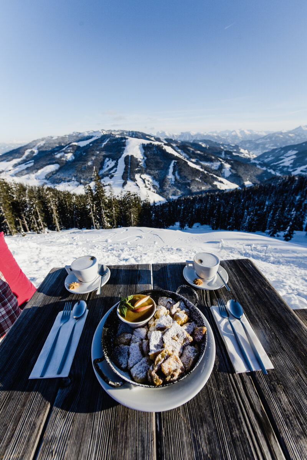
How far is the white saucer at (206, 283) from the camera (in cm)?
99.7
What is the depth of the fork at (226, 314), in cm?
84.1
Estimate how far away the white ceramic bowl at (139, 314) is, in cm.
76.4
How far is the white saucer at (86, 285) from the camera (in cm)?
99.2
